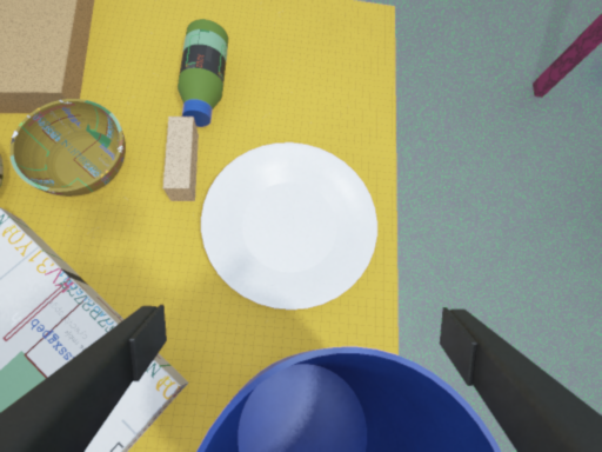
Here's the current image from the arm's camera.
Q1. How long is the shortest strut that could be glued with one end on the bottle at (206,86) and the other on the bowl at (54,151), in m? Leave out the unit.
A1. 0.060

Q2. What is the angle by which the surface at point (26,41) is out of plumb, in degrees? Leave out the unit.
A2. 90

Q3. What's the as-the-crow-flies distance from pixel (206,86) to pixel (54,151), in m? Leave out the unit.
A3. 0.171

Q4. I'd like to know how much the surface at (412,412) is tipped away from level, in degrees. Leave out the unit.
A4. 88

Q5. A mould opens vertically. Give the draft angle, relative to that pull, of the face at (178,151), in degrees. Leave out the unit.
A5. 90

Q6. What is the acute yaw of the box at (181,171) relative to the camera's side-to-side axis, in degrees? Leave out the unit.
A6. 88

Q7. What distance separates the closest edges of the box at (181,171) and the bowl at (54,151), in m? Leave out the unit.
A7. 0.039

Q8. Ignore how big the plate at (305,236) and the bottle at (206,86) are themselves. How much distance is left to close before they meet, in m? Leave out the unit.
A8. 0.052

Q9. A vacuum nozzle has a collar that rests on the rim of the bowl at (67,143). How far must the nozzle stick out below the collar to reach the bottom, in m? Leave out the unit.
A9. 0.038

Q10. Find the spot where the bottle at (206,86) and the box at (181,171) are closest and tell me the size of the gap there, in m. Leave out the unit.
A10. 0.005

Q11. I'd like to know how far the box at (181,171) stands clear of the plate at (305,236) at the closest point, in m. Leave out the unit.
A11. 0.015

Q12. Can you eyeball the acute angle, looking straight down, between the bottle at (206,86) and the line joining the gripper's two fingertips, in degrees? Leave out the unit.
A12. 89

